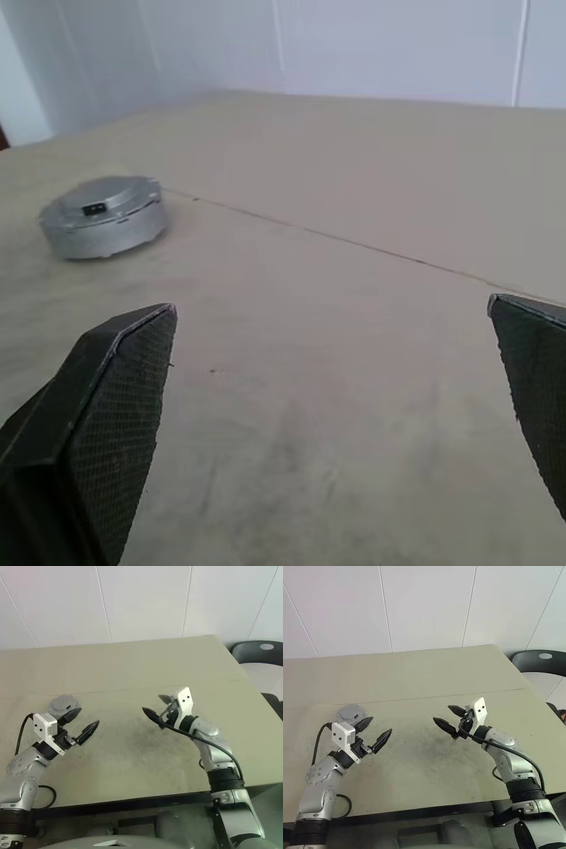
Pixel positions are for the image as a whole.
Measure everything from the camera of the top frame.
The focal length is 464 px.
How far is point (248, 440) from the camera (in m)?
0.180
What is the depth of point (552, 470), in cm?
7.6
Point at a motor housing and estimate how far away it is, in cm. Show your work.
Position in the image: (103, 217)
Edges: (45, 236), (162, 197)
Span in pixels = √((162 - 45)² + (236 - 197)²) = 123 px
True span ≈ 8.9 cm
Depth = focal length × true span / span in pixels = 464 × 8.9 / 123 = 33.6 cm
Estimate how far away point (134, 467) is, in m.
0.076
